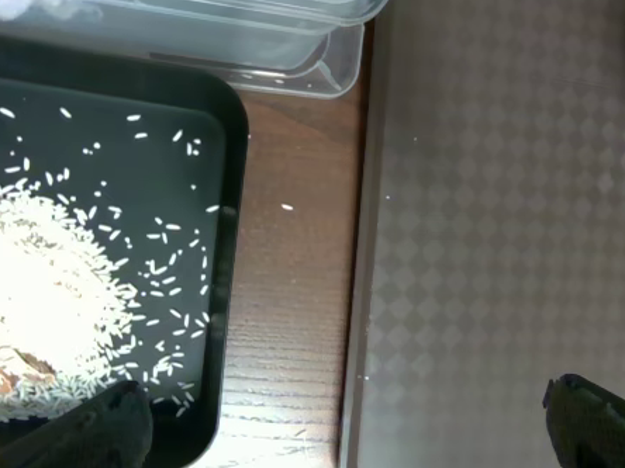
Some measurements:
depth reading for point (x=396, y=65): 267 millimetres.
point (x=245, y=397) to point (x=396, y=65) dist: 210 millimetres.
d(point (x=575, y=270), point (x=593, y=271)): 15 millimetres.
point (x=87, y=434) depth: 80 millimetres.
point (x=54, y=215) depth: 236 millimetres.
